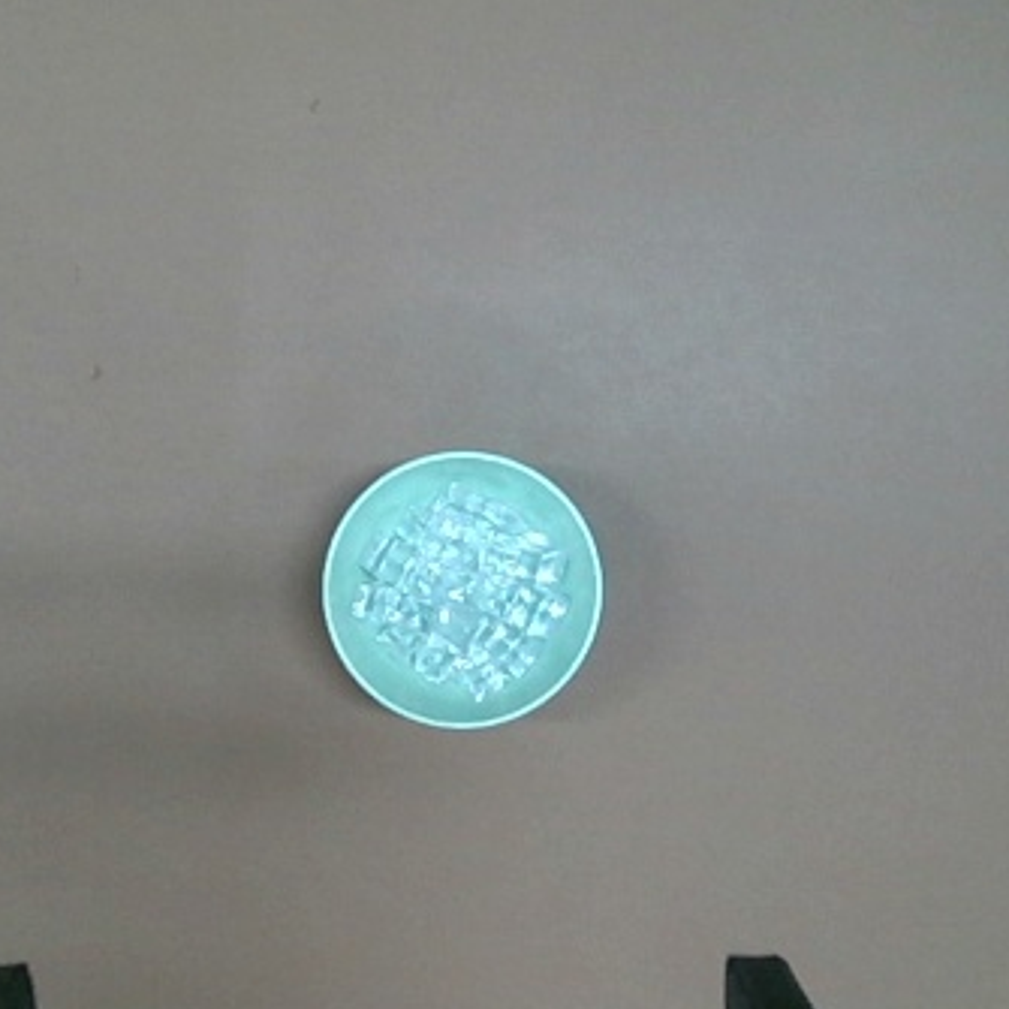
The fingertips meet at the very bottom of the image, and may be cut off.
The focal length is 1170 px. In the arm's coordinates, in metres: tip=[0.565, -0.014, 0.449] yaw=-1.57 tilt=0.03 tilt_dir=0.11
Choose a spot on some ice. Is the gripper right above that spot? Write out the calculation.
Ice: pixel (468, 579)
Spot straight below the gripper: (433, 599)
Error right in the image ≈ 0.018 m
Error up in the image ≈ 0.010 m
Image right, in the arm's axes = (cos(yaw), sin(yaw)) = (cos(-1.57), sin(-1.57)) = (0.001, -1.000)
Image up, in the arm's axes = (-sin(yaw), cos(yaw)) = (1.000, 0.001)
Move = error right * image right + error up * image up = 0.018 * (0.001, -1.000) + 0.010 * (1.000, 0.001) = (0.010, -0.018) m
Target = tip + move = (0.565, -0.014) + (0.010, -0.018) = (0.575, -0.032) m
Length of the move = sqrt(0.010^2 + (-0.018)^2) = 0.021 m
Lined up (within 0.02 m)? 0.021 >= 0.02, so no
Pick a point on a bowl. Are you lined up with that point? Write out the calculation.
Bowl: pixel (359, 618)
Spot straight below the gripper: (433, 599)
Error right in the image ≈ -0.037 m
Error up in the image ≈ -0.009 m
Image right, in the arm's axes = (cos(yaw), sin(yaw)) = (cos(-1.57), sin(-1.57)) = (0.001, -1.000)
Image up, in the arm's axes = (-sin(yaw), cos(yaw)) = (1.000, 0.001)
Move = error right * image right + error up * image up = -0.037 * (0.001, -1.000) + (-0.009) * (1.000, 0.001) = (-0.009, 0.037) m
Target = tip + move = (0.565, -0.014) + (-0.009, 0.037) = (0.556, 0.023) m
Length of the move = sqrt((-0.009)^2 + 0.037^2) = 0.038 m
Lined up (within 0.02 m)? 0.038 >= 0.02, so no
